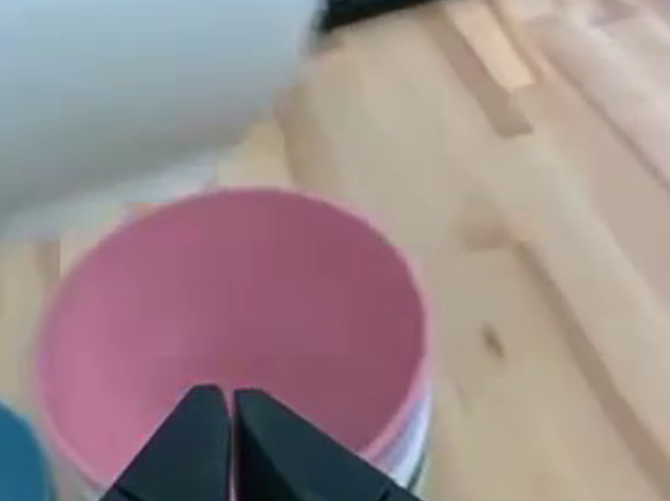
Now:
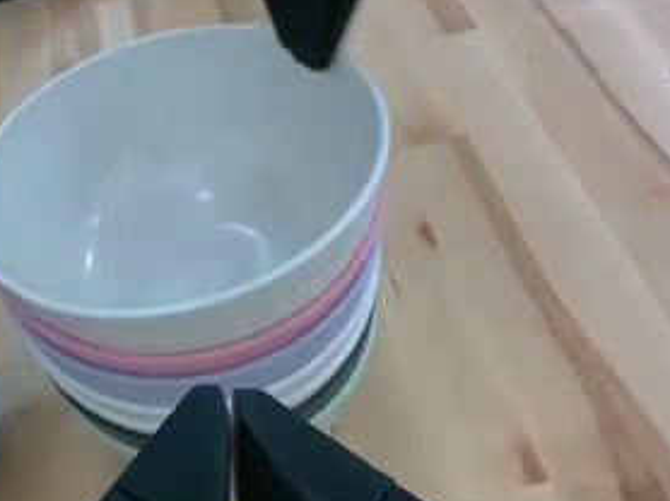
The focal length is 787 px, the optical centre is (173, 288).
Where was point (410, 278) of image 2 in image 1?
[478, 391]
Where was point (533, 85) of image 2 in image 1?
[595, 189]
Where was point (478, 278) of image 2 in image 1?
[549, 389]
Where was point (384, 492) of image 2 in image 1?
on the gripper
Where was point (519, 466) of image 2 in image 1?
out of view
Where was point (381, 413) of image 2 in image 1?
out of view
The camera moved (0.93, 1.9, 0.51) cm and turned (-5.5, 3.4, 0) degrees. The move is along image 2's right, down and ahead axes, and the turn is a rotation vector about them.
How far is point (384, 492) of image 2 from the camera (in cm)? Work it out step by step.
Match in image 1: it moves with the camera, so can't triangulate
Estimated depth ~ 7.5 cm
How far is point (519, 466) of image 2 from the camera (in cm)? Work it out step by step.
Match in image 1: out of view, so can't triangulate
Estimated depth ~ 35.6 cm
